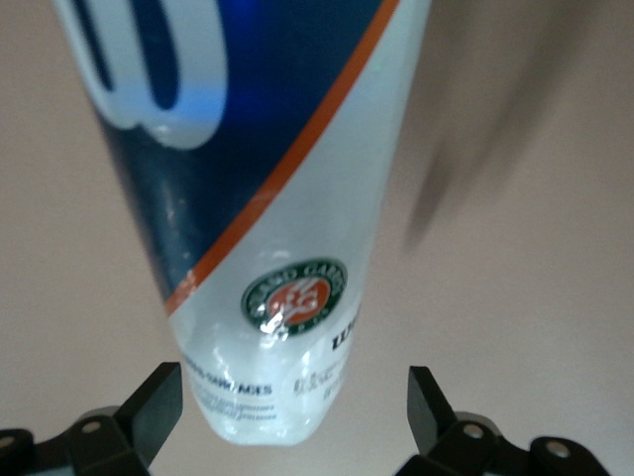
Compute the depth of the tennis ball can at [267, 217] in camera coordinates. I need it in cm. 8.4 centimeters
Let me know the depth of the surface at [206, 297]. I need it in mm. 101 millimeters
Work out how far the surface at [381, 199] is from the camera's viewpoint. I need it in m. 0.162 meters
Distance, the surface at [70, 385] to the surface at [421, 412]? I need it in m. 0.272 meters
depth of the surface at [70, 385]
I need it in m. 0.283 meters
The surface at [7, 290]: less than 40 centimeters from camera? yep
